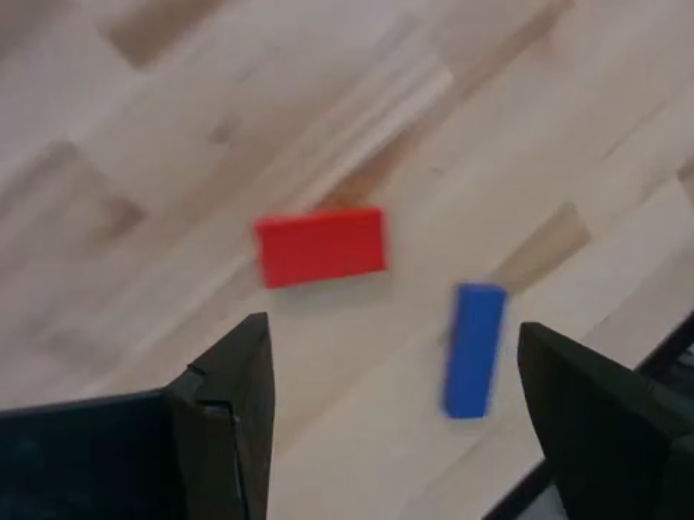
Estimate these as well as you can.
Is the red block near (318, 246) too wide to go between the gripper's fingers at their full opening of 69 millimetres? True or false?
false
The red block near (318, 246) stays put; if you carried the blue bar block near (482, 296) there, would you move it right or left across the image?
left
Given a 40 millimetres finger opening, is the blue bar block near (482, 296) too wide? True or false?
false
